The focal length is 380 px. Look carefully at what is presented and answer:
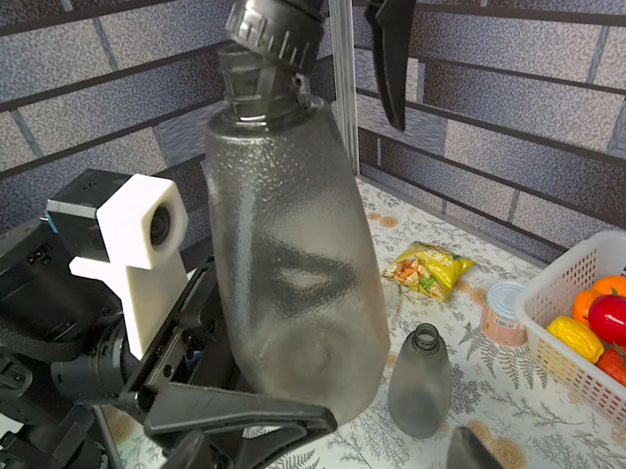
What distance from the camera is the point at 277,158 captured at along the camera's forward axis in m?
0.148

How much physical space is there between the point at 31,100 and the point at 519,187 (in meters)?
0.822

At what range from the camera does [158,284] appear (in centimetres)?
19.6

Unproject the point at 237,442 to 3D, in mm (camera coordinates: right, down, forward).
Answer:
(-36, 93, 180)

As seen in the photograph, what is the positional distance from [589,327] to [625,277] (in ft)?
0.415

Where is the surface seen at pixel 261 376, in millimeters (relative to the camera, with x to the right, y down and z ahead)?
(-24, 64, 180)

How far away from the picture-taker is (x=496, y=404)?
508mm

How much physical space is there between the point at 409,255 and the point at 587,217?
305 millimetres

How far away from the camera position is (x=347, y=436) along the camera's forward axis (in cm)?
49.9

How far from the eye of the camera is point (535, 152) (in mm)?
650

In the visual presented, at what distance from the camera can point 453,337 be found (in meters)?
0.596

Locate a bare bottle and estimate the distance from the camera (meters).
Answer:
[419, 380], 0.432 meters

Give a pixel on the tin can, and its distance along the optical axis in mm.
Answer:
[503, 313], 547 mm

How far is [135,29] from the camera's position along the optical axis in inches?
23.98

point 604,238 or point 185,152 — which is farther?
point 185,152

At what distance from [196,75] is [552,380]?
2.446ft

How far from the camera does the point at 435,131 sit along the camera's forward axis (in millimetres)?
793

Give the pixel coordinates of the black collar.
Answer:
(271,26)

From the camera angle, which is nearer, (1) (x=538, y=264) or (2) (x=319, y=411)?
(2) (x=319, y=411)

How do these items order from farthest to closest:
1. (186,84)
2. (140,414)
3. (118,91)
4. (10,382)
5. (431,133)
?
(431,133) > (186,84) > (118,91) > (10,382) > (140,414)
